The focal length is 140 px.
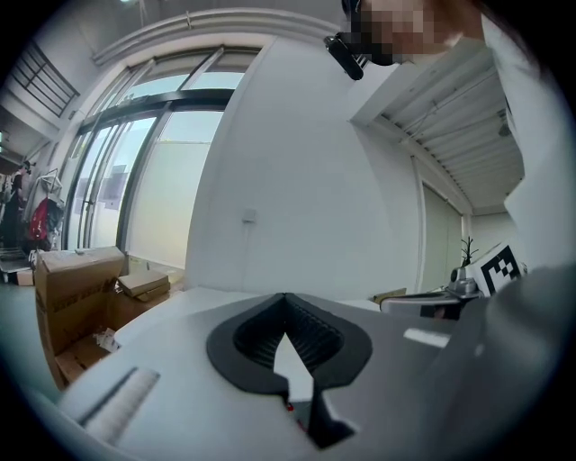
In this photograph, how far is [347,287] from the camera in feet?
3.162

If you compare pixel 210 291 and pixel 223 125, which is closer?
pixel 210 291

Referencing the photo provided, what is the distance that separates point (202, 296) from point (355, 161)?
5.038ft

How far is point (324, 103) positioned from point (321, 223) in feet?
4.249

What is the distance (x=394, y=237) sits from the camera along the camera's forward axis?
3.692 feet

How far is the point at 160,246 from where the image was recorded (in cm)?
101.6

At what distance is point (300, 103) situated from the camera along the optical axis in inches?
41.13

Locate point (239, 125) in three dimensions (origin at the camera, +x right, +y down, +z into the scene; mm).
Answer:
(-364, -811, 903)

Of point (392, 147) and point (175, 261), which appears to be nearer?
point (175, 261)

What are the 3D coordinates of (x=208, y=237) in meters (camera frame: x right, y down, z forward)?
(-0.492, 0.066, 0.795)

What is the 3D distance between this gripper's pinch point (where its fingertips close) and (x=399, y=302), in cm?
14.3

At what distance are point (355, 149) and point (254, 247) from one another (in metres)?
1.264

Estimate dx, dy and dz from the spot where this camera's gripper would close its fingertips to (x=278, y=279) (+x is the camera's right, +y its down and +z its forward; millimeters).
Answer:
(-54, 296, 753)

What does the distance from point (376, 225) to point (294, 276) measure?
0.852 m

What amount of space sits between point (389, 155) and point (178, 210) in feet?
7.585

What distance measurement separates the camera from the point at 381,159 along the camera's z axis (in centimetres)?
118.6

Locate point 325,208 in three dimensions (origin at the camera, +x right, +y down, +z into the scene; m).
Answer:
(0.296, -0.139, 0.979)

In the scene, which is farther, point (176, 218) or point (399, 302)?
point (176, 218)

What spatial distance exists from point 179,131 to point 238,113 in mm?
878

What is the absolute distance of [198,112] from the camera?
47.21 inches

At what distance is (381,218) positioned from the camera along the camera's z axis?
1.099 m

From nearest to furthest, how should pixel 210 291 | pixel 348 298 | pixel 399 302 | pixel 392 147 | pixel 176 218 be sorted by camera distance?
pixel 399 302 → pixel 210 291 → pixel 348 298 → pixel 176 218 → pixel 392 147

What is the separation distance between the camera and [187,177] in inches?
43.76

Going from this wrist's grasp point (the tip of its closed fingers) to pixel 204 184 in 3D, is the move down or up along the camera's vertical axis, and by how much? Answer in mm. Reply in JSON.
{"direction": "up", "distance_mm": 340}

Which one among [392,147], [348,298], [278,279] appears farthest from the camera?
[392,147]

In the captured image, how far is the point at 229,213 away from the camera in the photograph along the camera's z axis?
839 mm

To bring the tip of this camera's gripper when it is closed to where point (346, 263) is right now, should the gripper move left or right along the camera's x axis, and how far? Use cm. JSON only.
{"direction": "right", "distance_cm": 46.8}
